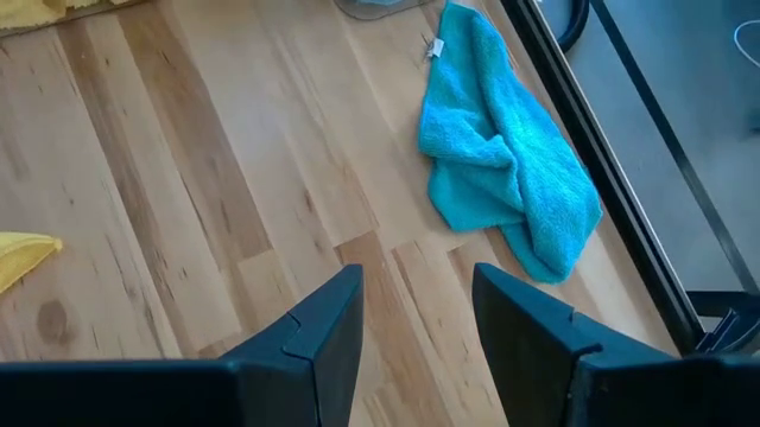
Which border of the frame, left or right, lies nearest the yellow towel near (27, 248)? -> Left
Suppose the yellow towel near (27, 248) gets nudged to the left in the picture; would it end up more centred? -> No
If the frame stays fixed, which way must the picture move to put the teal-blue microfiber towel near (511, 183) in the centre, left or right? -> Left
